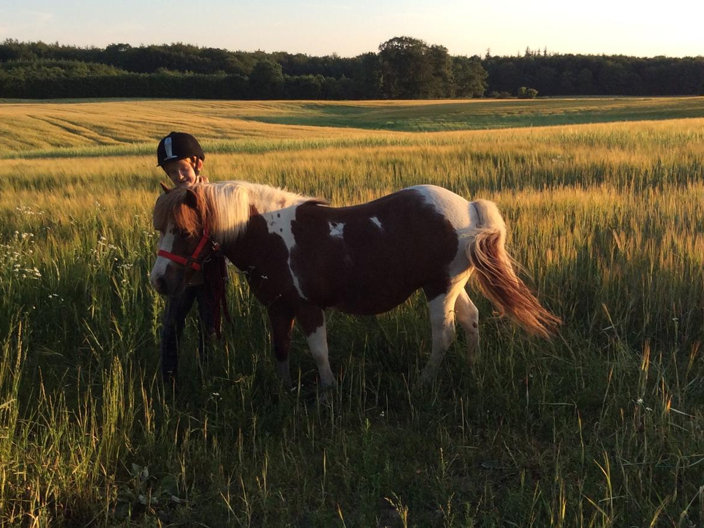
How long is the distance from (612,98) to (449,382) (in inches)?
2737

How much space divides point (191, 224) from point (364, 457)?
136cm

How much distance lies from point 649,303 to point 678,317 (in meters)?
0.19

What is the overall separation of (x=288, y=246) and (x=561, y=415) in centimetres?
159

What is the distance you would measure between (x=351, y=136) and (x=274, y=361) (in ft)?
69.4

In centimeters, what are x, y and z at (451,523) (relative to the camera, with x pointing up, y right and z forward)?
(-91, 35, 174)

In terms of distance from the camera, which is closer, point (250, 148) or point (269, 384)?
point (269, 384)

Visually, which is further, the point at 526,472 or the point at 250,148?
the point at 250,148

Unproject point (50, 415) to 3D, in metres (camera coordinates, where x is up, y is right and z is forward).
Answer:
(-0.79, -1.56, 2.56)

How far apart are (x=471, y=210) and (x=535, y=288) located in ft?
4.09

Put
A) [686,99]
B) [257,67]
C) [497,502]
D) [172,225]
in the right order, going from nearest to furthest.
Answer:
[497,502] < [172,225] < [686,99] < [257,67]

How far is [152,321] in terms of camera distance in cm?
333

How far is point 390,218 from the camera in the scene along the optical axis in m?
2.62

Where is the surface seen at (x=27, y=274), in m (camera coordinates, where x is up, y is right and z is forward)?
(-0.08, -2.59, 3.94)

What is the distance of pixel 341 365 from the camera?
3.07m

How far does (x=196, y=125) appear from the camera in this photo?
31743mm

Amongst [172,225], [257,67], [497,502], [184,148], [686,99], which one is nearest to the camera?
[497,502]

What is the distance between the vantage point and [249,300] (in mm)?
3636

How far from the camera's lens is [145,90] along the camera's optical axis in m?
66.5

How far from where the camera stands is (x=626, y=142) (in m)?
11.8

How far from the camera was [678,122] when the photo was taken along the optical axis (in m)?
19.1

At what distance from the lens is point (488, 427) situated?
7.81 ft

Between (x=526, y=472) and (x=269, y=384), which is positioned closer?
(x=526, y=472)
